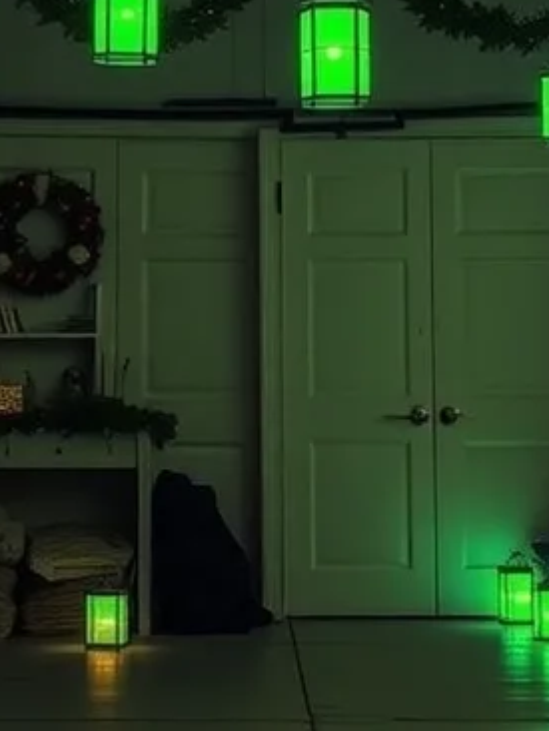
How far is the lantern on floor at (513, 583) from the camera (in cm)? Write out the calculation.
Opposite edges: (516, 551), (515, 625)
Real size ≈ 33.7 cm
Apparent size = √((516 - 515)² + (625 - 551)²) = 74 px
Focal length ≈ 1970 px
Distance from the camera = focal length × real size / apparent size = 1970 × 33.7 / 74 = 897.1 cm
